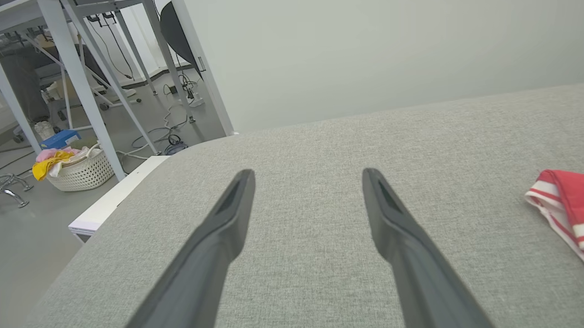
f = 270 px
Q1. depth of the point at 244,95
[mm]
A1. roughly 711mm

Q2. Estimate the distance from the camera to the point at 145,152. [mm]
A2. roughly 1432mm

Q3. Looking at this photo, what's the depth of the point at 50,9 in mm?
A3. roughly 792mm

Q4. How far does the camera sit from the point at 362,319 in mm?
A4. roughly 184mm

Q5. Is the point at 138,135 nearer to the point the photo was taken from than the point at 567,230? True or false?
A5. false

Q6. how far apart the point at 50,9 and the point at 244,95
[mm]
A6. roughly 682mm

